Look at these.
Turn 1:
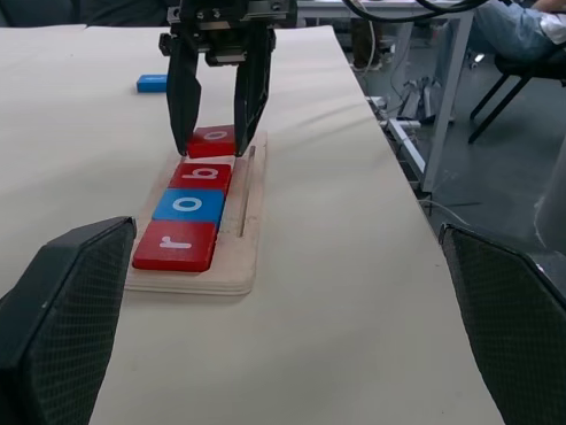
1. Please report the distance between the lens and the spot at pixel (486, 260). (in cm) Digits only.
8.4
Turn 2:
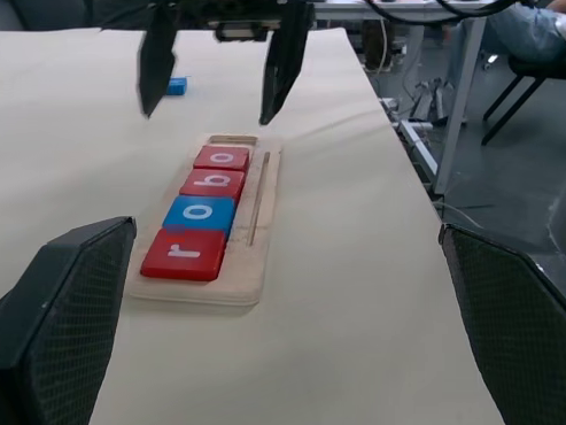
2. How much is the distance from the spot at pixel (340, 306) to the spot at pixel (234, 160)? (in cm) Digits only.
11.5
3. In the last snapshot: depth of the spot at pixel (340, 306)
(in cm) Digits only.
18.4
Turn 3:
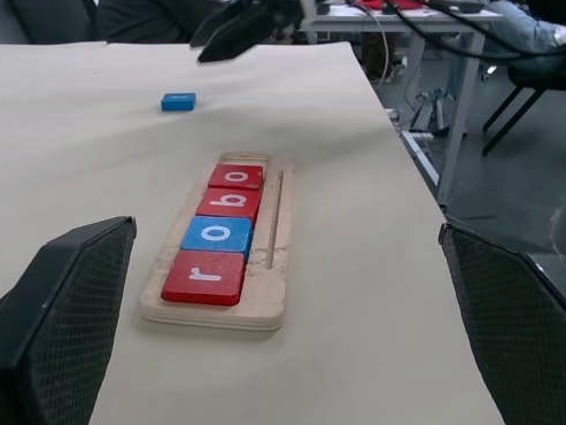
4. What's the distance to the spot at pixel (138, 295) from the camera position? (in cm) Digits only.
19.5
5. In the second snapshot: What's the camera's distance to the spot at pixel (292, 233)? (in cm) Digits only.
22.8
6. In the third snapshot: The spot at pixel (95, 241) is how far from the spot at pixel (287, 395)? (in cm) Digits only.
9.8
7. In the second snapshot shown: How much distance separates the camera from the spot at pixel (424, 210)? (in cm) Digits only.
25.0
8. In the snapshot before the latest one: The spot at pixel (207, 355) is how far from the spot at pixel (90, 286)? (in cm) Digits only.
9.3
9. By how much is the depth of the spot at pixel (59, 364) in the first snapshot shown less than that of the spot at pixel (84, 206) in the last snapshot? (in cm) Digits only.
19.2
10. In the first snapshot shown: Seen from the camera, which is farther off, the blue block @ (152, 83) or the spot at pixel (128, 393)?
blue block @ (152, 83)
